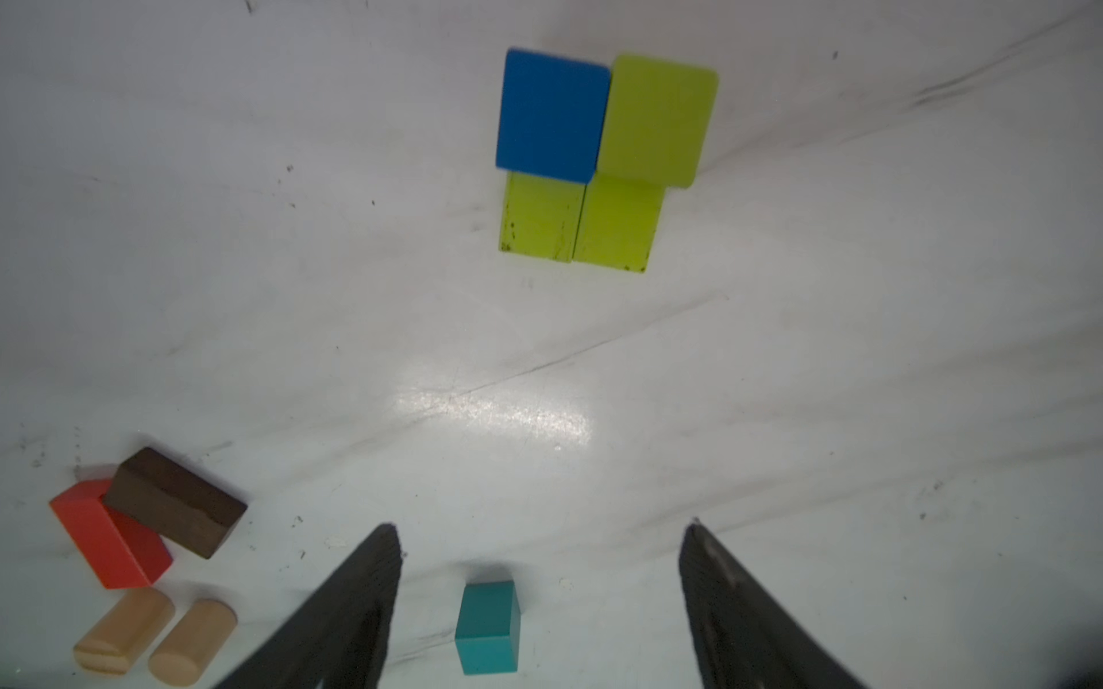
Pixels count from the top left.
From the camera's view, which of left or right makes the statement 'the lime-green cube located at 660,94 lies to the ___ of the teal cube located at 488,627' true?
Right

Suppose this photo were printed on window glass so it reads correctly from indoors. Seen from indoors, is the lime-green cube located at 660,94 to the left or right of the teal cube located at 488,627?
Right

